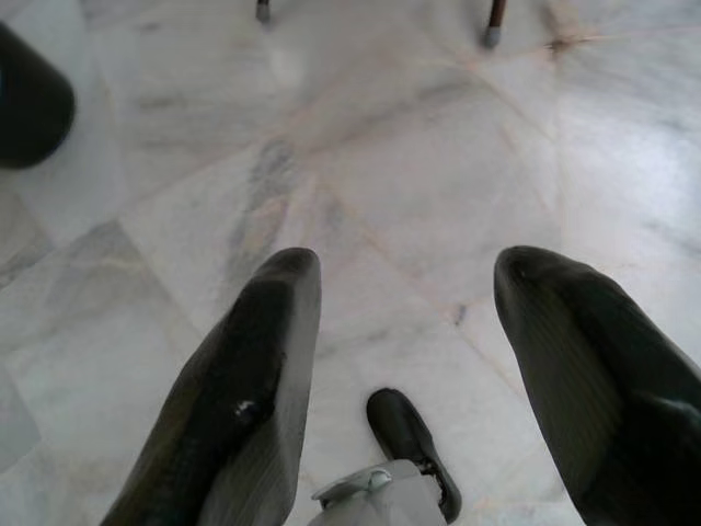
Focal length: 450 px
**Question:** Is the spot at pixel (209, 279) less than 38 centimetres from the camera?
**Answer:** Nope.

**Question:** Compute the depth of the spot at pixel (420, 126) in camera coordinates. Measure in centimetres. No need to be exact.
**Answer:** Somewhere near 72 centimetres.

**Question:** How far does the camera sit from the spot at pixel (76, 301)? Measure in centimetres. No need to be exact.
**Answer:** Depth: 80 centimetres.

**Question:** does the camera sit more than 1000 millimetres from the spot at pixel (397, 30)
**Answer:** Nope.

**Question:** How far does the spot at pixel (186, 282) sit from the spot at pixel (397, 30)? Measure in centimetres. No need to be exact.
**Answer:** They're about 57 centimetres apart.

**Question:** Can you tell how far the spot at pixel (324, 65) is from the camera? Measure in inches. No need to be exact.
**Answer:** Roughly 31 inches from the viewpoint.

